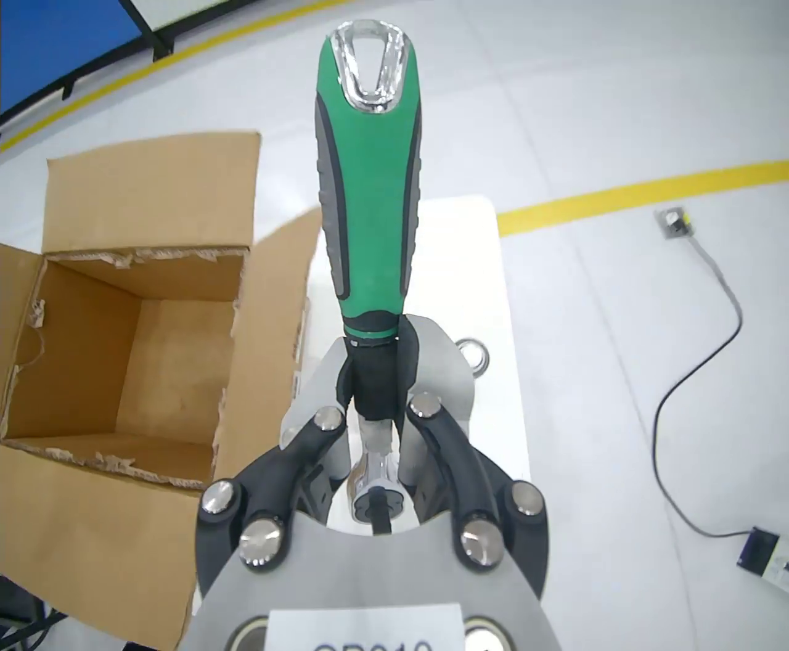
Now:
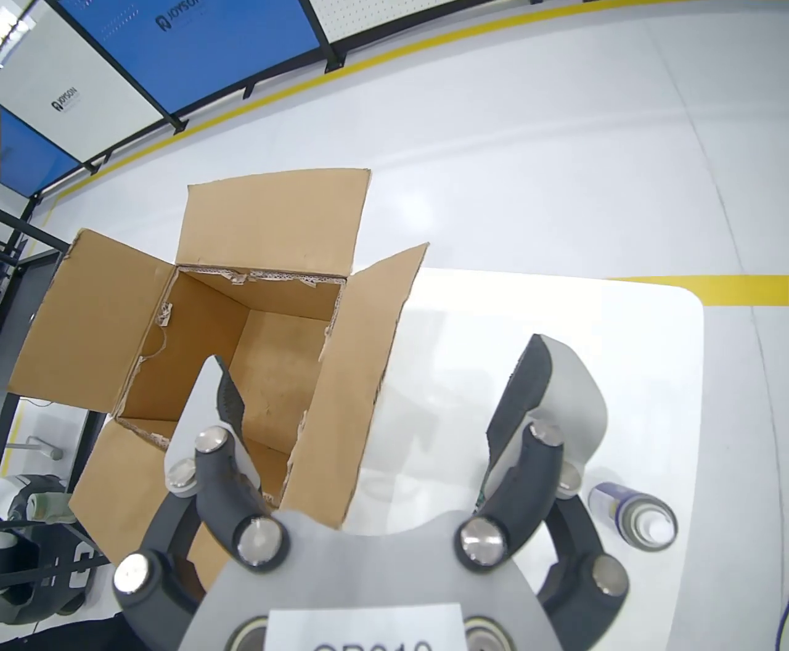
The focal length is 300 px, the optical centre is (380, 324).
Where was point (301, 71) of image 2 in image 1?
[125, 62]
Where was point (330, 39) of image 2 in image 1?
[153, 27]
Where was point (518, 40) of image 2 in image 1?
[348, 17]
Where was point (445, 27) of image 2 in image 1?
[276, 7]
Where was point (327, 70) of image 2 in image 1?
[155, 59]
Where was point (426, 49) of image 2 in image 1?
[261, 29]
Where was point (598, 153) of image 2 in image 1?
[434, 115]
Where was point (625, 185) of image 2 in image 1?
[461, 140]
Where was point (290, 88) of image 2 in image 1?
[115, 82]
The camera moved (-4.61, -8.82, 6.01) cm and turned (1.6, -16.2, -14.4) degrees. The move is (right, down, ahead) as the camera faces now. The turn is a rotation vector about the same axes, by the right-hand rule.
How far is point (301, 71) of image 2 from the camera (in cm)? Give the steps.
In image 1: (125, 62)
Lens distortion: too large to triangulate
Estimated depth ≈ 200.2 cm
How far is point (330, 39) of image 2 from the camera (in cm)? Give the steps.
In image 1: (153, 27)
Lens distortion: too large to triangulate
Estimated depth ≈ 174.9 cm
